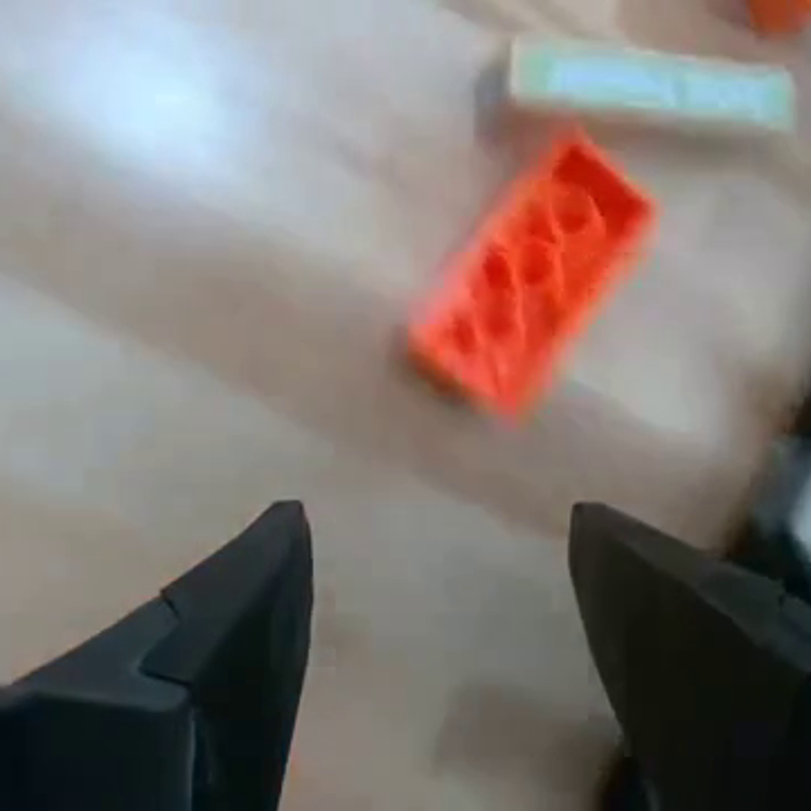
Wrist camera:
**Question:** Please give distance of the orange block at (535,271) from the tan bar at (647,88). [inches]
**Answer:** Estimated: 2.2 inches.

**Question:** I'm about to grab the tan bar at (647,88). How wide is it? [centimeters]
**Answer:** roughly 1.9 centimeters

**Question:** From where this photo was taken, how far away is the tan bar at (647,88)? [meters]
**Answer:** The camera is 0.187 meters from the tan bar at (647,88).

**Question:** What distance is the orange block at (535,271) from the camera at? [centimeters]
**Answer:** 18.4 centimeters.

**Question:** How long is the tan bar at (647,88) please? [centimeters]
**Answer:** 7.8 centimeters, roughly.

